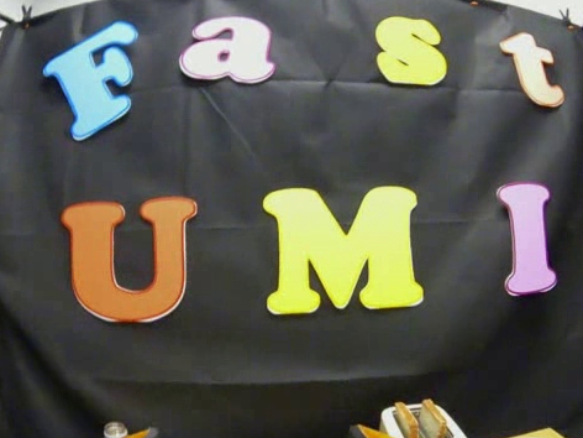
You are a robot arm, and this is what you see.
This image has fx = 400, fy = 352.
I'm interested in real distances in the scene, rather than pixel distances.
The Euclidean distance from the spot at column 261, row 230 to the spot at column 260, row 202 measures 7 centimetres.
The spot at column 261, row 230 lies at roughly 83 centimetres from the camera.
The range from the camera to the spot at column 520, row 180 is 83 centimetres.
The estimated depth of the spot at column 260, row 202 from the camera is 83 centimetres.
